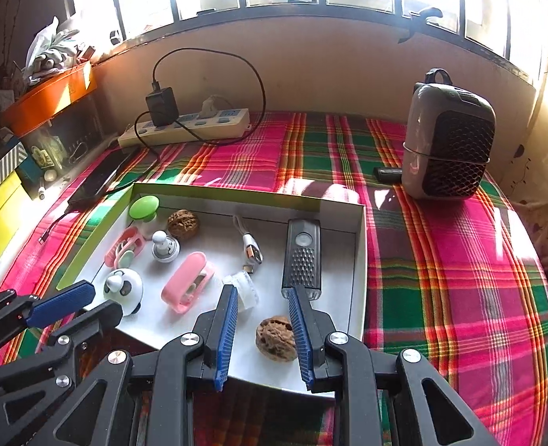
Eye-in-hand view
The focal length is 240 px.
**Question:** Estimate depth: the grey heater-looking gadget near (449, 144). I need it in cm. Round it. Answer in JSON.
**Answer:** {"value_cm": 18}

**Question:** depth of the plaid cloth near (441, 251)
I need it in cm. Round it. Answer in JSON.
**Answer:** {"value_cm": 20}

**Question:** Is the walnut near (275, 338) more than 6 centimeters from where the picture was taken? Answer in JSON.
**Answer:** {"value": true}

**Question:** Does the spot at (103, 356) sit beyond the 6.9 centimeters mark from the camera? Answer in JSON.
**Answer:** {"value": true}

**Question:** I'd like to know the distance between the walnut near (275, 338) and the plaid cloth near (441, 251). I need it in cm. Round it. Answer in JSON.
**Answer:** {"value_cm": 18}

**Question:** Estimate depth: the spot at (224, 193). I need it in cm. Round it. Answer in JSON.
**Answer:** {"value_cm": 22}

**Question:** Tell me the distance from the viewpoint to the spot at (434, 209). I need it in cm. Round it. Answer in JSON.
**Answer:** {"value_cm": 23}

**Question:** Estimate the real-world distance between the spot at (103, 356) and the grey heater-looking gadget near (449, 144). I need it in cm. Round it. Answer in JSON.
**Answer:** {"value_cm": 36}

